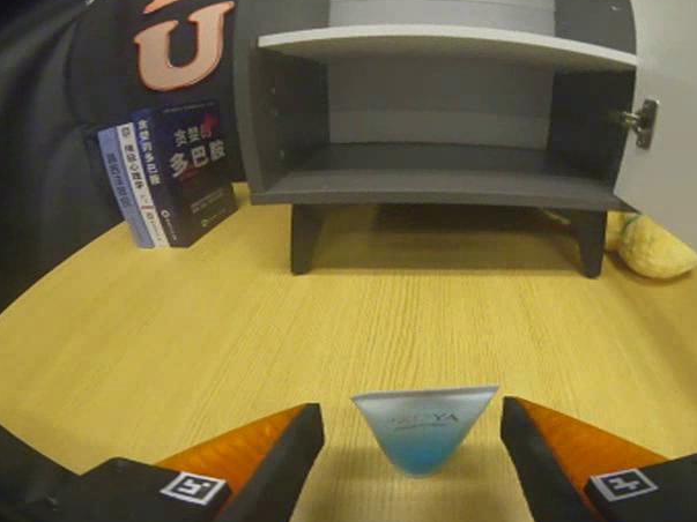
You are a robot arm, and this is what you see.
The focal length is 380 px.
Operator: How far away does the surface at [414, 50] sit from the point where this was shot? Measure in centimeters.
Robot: 35.4cm
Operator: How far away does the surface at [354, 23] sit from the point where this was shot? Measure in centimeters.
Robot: 48.6cm
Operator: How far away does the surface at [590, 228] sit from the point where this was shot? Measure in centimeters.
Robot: 35.8cm
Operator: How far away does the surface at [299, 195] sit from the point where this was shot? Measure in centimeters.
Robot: 34.3cm
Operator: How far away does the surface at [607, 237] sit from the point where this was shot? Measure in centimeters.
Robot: 38.0cm
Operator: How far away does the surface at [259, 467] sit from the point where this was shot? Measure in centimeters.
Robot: 9.6cm
